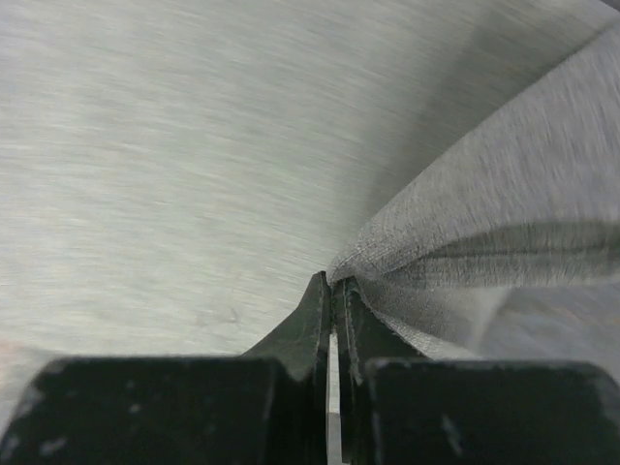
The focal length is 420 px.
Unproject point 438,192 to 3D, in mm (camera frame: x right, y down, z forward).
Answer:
(45, -14, 145)

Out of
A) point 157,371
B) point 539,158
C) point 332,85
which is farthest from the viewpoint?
point 332,85

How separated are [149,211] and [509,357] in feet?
0.72

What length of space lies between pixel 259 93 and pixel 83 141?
7.5 centimetres

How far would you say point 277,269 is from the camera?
211 millimetres

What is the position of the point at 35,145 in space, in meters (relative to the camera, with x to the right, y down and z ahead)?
(-0.112, -0.035, 0.179)

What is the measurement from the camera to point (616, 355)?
0.25m

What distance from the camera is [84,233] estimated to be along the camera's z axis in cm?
19.6

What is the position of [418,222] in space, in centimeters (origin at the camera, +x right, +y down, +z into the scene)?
(3.8, -0.3, 14.2)

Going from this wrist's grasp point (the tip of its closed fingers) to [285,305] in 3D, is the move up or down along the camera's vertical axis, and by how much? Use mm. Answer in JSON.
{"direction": "down", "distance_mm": 21}

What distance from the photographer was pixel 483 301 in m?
0.23

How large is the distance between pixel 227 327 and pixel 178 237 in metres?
0.06

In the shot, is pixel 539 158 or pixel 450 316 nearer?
pixel 539 158

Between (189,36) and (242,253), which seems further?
(242,253)

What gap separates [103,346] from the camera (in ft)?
0.73

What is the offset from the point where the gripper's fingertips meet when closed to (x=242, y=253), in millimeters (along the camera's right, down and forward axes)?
(-41, -7, 57)

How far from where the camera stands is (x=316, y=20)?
0.17 metres

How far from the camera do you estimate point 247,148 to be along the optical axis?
18.5 cm

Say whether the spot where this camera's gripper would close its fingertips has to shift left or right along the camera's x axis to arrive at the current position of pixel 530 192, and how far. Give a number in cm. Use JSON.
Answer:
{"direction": "right", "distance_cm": 6.9}

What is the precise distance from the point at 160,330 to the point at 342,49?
0.16 m

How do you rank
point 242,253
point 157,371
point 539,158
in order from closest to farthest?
point 157,371 → point 539,158 → point 242,253

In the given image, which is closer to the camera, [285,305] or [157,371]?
[157,371]

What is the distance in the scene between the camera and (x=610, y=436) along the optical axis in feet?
0.10

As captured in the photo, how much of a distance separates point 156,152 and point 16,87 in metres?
0.06

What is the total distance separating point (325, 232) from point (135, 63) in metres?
0.11

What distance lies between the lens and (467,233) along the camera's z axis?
0.15m

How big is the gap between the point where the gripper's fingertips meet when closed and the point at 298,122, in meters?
0.07
